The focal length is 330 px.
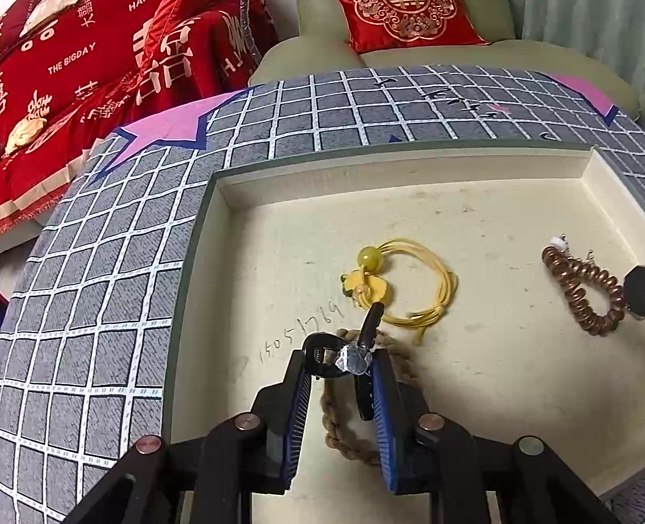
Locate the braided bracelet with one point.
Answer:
[338,423]

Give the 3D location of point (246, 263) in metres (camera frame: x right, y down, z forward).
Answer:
(-0.045, 0.000, 0.193)

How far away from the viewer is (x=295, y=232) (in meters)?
0.20

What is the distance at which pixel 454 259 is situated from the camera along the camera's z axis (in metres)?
0.17

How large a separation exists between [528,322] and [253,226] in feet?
0.57

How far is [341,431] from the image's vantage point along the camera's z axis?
126 millimetres

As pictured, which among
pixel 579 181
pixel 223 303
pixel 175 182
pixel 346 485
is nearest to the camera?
pixel 346 485

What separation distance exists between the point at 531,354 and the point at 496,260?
2.32 inches

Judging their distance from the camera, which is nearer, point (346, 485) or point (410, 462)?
point (410, 462)

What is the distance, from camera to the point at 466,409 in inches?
4.88

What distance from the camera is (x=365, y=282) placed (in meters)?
0.16

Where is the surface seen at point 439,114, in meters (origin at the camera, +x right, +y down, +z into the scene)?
(0.111, -0.145, 0.283)

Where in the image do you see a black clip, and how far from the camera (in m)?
(338, 356), 0.111 m

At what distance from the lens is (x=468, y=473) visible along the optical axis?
5.6 centimetres

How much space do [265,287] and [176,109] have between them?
35.2cm

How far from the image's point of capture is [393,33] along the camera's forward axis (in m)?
0.74

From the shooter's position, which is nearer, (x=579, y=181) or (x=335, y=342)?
(x=335, y=342)

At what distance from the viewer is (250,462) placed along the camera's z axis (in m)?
0.07

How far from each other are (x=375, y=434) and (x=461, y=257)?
0.11 metres
